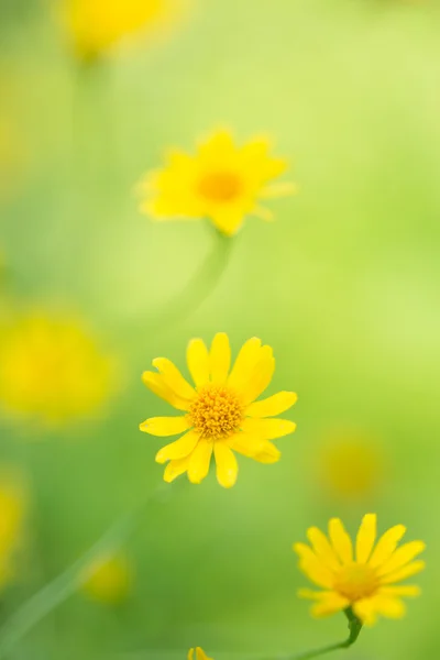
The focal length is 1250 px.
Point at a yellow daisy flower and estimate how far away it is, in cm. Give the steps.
Location: (218, 409)
Edge pixels: (171, 481), (261, 342)
Size in pixels = √((261 - 171)² + (481 - 342)²) = 166 px
Real size ≈ 2.3 cm
Depth = focal length · real size / size in pixels = 1250 · 2.3 / 166 = 17.3 cm
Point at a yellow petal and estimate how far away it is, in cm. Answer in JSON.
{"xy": [260, 376], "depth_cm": 16.7}
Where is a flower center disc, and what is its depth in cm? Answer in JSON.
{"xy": [216, 413], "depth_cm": 17.1}
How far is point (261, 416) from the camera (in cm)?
16.9
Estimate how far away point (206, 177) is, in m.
0.230
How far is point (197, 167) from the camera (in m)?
0.231
